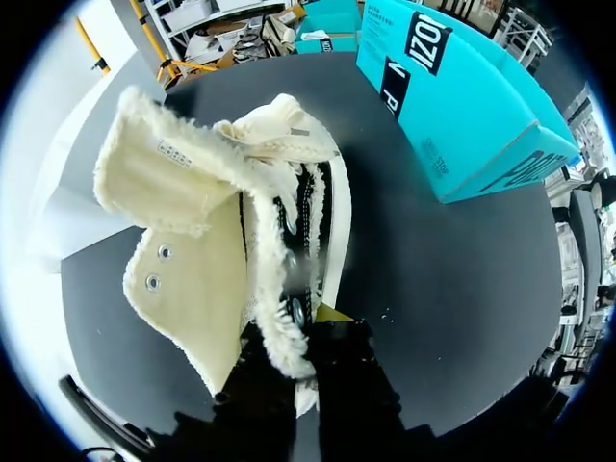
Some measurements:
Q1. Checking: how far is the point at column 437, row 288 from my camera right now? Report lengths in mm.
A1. Around 176 millimeters.

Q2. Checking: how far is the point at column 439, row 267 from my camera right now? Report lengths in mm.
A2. Around 181 millimeters.

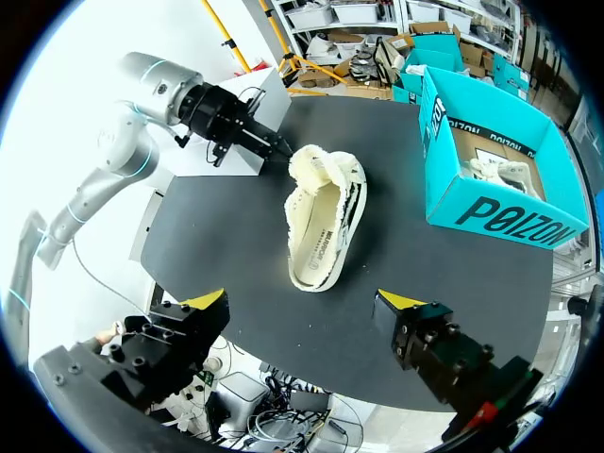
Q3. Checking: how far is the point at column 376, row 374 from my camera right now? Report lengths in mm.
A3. Around 245 millimeters.

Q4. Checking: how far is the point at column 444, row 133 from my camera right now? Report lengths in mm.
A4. Around 199 millimeters.

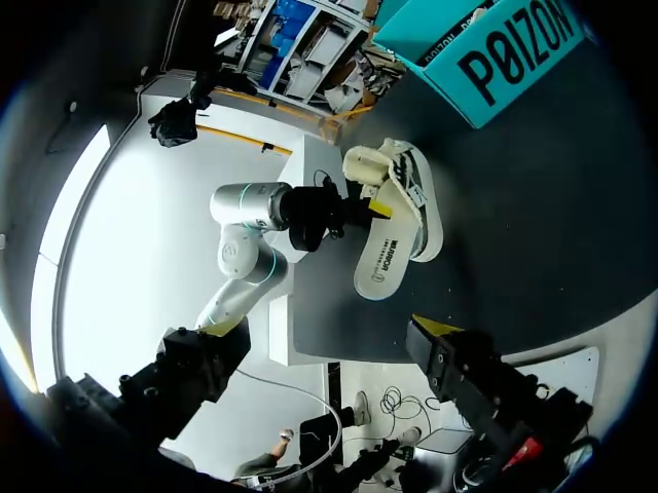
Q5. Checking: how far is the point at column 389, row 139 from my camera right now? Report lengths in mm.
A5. Around 367 millimeters.

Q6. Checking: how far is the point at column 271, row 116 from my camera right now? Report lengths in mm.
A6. Around 2013 millimeters.

